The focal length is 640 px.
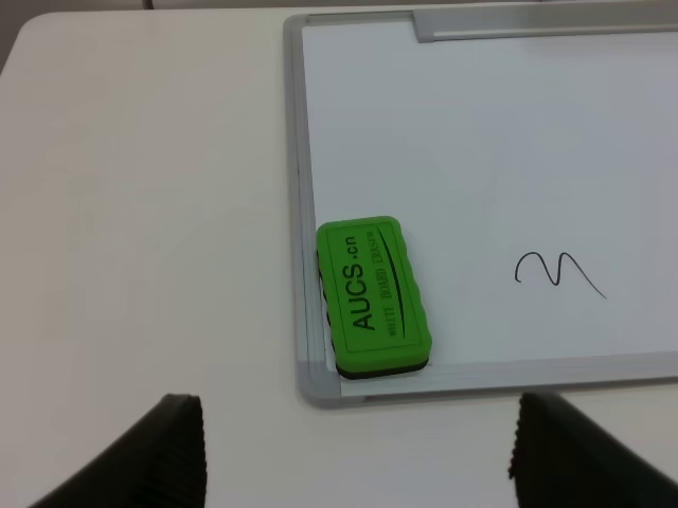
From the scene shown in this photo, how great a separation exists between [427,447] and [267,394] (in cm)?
9.9

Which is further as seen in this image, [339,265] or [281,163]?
[281,163]

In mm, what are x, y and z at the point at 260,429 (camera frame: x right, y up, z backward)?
(-45, -104, -378)

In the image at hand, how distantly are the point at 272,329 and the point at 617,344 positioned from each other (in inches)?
8.62

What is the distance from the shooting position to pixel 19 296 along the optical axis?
1.412 feet

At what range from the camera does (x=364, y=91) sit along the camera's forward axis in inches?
21.61

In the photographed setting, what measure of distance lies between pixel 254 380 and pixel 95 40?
369mm

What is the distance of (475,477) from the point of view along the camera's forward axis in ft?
1.189

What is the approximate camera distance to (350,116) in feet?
1.743

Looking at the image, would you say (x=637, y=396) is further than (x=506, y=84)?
No

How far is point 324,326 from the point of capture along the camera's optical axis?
41.5cm

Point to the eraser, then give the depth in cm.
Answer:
(370, 295), 40.3 cm

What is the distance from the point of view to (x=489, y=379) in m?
0.397

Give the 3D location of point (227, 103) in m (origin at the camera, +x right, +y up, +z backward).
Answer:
(-0.092, 0.123, -0.540)

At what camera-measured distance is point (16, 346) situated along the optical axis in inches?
16.08

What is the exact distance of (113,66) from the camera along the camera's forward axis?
1.857ft

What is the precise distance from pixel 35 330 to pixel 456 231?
0.950 ft
